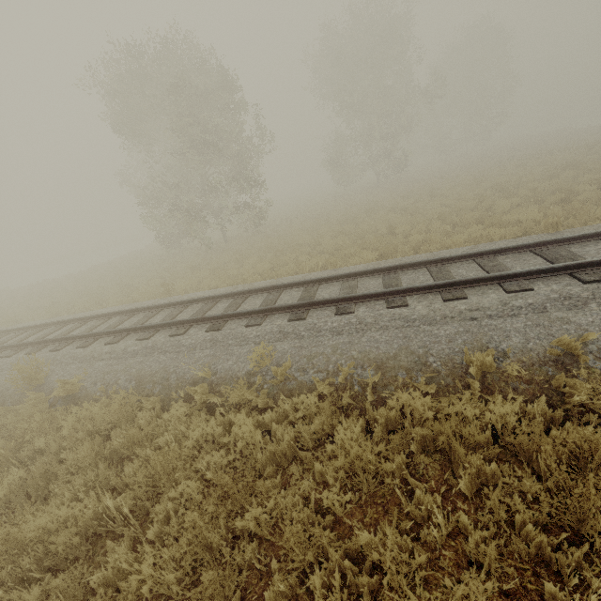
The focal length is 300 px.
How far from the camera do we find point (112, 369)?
7152mm

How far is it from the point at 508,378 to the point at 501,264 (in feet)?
11.1

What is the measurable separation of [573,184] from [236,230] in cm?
2255

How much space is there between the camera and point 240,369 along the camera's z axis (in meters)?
5.83

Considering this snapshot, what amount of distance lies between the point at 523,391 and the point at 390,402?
185cm

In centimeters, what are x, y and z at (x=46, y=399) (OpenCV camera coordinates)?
(-584, 228, 691)

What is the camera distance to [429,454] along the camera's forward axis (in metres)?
3.85

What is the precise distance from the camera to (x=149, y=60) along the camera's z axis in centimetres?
1688

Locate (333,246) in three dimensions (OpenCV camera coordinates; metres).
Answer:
(1.40, -2.28, 12.66)

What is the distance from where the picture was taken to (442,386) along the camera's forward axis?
449 centimetres

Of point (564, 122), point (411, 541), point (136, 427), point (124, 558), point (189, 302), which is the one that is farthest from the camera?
point (564, 122)

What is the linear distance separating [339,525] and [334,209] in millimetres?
21569

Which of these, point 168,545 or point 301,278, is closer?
point 168,545

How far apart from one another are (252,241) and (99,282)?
34.7 feet

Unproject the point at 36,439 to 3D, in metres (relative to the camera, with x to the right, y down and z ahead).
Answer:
(-4.80, 2.52, 5.46)

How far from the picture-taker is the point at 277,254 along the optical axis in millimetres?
15305

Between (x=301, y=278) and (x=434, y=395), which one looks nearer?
(x=434, y=395)

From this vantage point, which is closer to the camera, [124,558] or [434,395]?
[124,558]

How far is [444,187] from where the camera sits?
20859mm

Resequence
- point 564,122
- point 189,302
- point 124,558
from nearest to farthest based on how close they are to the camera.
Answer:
point 124,558 < point 189,302 < point 564,122

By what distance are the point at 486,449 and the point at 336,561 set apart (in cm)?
216

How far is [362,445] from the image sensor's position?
360 centimetres
